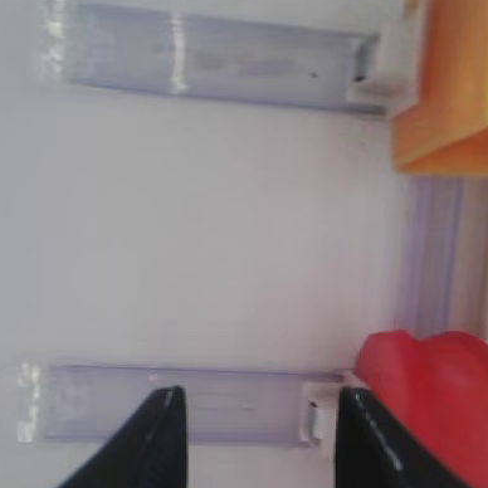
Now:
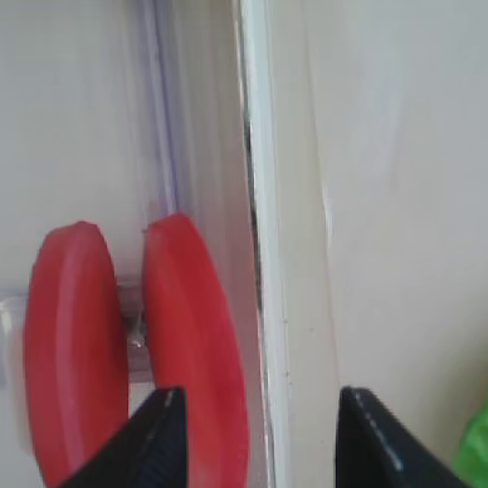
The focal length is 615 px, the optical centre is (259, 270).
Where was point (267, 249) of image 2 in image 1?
hidden
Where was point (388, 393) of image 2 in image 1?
out of view
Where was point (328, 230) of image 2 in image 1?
out of view
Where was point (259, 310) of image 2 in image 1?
hidden
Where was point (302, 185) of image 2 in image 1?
out of view
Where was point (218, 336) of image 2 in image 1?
out of view
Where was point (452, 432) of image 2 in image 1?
out of view
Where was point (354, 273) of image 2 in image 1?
out of view
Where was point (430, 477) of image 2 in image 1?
on the gripper
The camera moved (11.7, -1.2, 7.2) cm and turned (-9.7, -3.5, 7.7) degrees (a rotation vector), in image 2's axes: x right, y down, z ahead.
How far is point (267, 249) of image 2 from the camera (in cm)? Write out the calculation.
Match in image 1: hidden, so can't triangulate
Depth ≈ 21.2 cm
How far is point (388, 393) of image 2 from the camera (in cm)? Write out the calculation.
Match in image 1: out of view, so can't triangulate
Depth ≈ 22.7 cm
